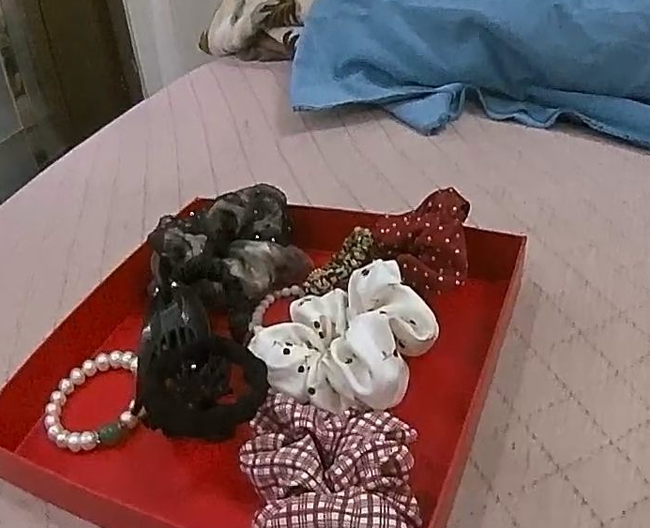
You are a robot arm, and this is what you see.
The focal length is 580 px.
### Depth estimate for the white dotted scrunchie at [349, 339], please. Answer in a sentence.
Along the camera's viewing axis, the white dotted scrunchie at [349, 339] is 243 mm out.

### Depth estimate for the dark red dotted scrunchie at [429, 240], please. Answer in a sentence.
Along the camera's viewing axis, the dark red dotted scrunchie at [429, 240] is 283 mm out.

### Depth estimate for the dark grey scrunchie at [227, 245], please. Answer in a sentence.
Along the camera's viewing axis, the dark grey scrunchie at [227, 245] is 351 mm out.

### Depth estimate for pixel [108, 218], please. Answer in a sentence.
Along the camera's viewing axis, pixel [108, 218] is 515 mm out.

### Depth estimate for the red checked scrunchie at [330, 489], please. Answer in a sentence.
Along the camera's viewing axis, the red checked scrunchie at [330, 489] is 207 mm out.

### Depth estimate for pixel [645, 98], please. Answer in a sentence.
Along the camera's viewing axis, pixel [645, 98] is 531 mm out.

